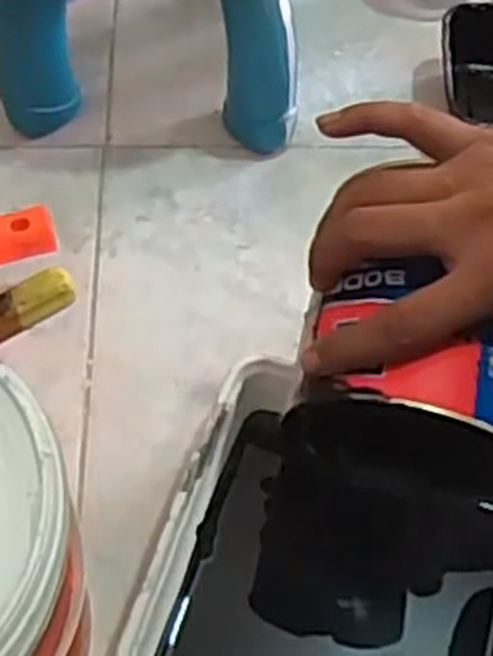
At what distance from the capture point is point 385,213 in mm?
415

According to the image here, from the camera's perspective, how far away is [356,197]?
0.424 metres

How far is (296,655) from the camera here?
708 mm

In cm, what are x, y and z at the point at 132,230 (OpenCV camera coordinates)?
(-8.1, -7.0, 69.2)

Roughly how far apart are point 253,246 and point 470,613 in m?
0.298

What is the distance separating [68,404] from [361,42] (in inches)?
15.12

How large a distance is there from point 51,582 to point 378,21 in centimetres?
57.2

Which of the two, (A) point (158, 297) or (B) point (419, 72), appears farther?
(B) point (419, 72)

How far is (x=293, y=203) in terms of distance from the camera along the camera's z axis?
709 mm

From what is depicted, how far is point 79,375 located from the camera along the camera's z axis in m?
0.637

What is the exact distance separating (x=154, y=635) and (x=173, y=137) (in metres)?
0.375

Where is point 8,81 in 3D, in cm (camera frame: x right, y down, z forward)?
(-17.0, -17.7, 68.5)

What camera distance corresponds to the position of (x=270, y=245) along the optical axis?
0.688m

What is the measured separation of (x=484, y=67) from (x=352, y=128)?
38.0 cm

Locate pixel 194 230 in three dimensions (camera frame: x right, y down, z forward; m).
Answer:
(-0.037, -0.070, 0.694)

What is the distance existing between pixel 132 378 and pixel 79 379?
1.37 inches

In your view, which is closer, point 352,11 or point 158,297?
point 158,297

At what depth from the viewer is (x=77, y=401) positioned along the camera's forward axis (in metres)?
0.628

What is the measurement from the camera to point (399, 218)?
1.353ft

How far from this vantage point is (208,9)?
783mm
